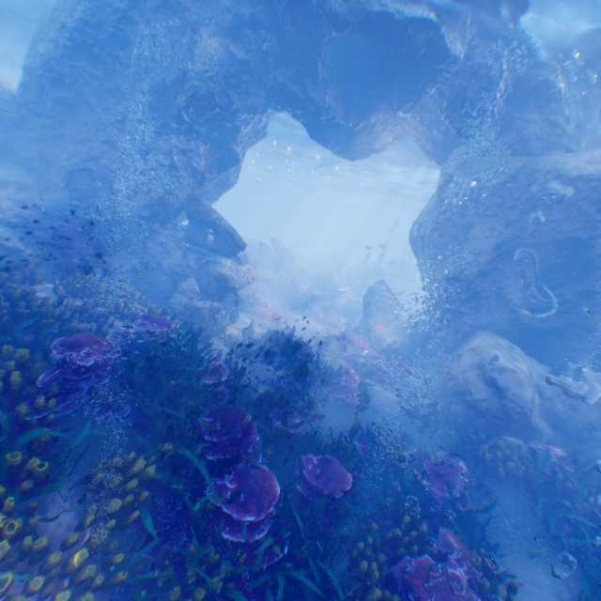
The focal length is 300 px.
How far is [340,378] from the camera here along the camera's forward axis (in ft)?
32.9

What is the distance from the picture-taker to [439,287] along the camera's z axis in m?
13.3

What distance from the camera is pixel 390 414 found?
34.0 ft

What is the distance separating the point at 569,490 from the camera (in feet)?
25.3

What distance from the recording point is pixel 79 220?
1265cm

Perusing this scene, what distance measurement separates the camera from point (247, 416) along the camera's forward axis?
6.02m

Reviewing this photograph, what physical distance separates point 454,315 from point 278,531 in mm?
10419

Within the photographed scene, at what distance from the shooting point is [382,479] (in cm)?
726

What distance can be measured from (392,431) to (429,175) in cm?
2498

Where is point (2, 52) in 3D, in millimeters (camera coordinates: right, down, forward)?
(-23844, -19863, 24031)

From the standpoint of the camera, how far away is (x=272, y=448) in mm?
6508

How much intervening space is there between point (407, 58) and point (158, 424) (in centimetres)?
1253

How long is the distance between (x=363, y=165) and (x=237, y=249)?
21.3 metres

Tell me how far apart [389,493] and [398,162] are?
25.7m

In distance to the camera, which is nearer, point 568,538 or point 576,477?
point 568,538

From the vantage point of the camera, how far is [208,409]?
5.90 metres

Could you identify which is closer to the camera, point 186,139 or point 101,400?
point 101,400

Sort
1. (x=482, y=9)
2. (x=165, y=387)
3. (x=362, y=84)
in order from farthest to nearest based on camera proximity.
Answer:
(x=362, y=84) → (x=482, y=9) → (x=165, y=387)

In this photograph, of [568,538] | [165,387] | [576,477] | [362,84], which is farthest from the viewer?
[362,84]

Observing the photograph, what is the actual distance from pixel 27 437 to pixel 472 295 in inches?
513

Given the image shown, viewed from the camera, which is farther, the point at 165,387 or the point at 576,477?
the point at 576,477

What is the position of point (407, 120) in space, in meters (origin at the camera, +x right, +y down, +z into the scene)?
(4.66, -7.86, 13.14)

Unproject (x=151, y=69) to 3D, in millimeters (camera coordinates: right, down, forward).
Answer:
(-5797, -9015, 11703)
